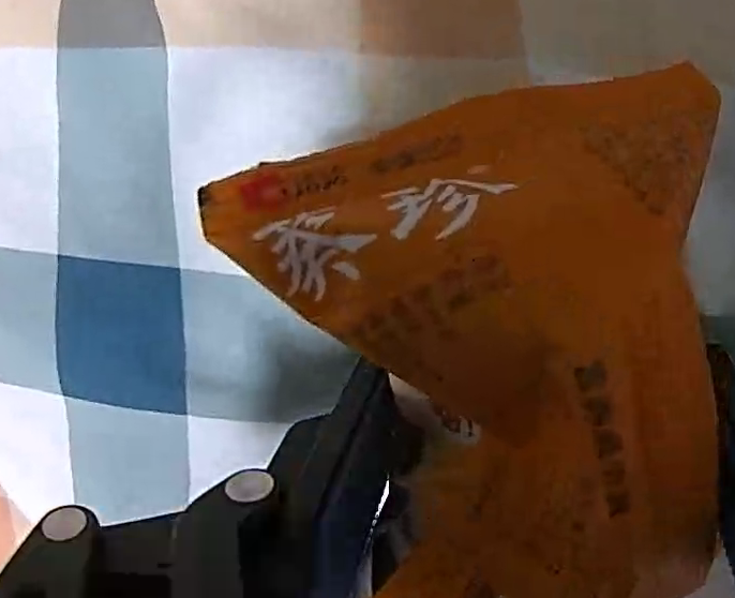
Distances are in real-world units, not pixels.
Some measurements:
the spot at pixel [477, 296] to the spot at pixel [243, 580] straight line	4.5 cm
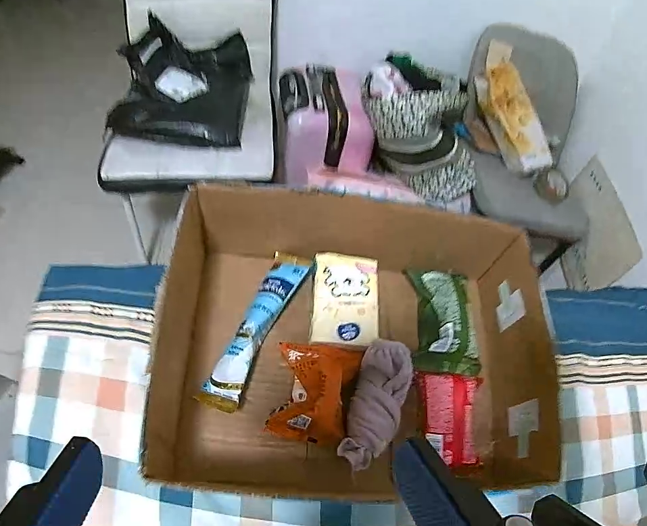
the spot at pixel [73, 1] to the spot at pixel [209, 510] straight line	341.9 cm
